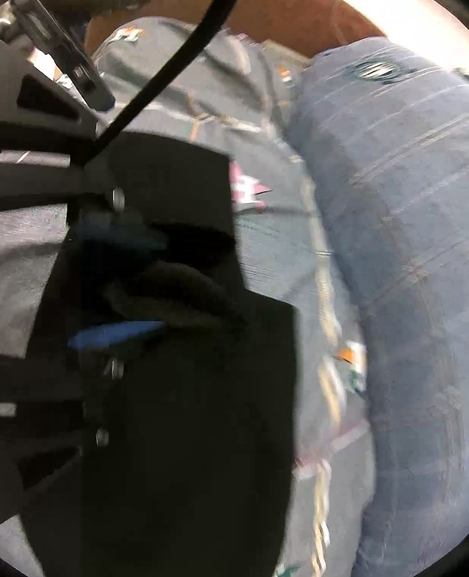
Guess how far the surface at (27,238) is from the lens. The depth is 5.2 inches.
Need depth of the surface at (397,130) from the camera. The depth is 9.3 inches.
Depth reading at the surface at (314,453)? The surface at (314,453) sits about 6.0 inches away.
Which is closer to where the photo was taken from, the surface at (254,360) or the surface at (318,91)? The closer one is the surface at (254,360).
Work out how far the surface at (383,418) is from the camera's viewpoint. Around 8.4 inches.
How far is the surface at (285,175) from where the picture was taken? The camera is 13.3 inches from the surface at (285,175).
